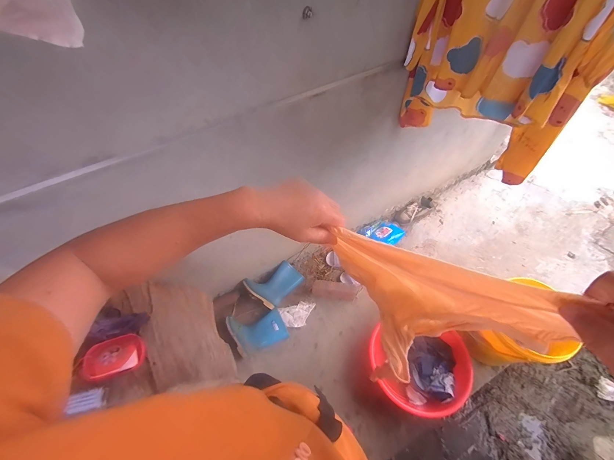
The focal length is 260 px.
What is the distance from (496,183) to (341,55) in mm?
1608

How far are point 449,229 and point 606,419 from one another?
3.508 ft

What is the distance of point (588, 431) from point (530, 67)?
60.26 inches

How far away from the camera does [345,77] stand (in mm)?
790

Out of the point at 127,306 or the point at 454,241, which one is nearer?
the point at 127,306

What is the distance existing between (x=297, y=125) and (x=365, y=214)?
74.5 cm

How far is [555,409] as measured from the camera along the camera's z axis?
1.178 metres

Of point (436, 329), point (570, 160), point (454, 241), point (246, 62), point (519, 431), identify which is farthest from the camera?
point (570, 160)

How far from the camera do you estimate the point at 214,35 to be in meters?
0.564

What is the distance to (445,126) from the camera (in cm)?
121.6

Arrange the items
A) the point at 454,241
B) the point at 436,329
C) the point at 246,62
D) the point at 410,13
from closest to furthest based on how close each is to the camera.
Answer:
1. the point at 436,329
2. the point at 246,62
3. the point at 410,13
4. the point at 454,241

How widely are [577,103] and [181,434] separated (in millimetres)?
990

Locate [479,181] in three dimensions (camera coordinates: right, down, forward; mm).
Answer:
(1179, -330, 1778)

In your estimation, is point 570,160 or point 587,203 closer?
point 587,203

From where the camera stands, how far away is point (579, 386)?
122.8cm

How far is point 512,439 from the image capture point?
113.7 cm

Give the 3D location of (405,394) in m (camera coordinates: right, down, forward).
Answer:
(0.418, 0.696, 1.102)

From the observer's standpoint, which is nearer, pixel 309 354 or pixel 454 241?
pixel 309 354

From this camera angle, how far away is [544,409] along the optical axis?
1187 millimetres

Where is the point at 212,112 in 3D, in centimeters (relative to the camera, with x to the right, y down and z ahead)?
(-24.7, -30.9, 68.2)

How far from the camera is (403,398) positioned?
3.616 ft

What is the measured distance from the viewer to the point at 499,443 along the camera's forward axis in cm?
113.4

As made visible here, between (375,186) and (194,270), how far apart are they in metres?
0.930
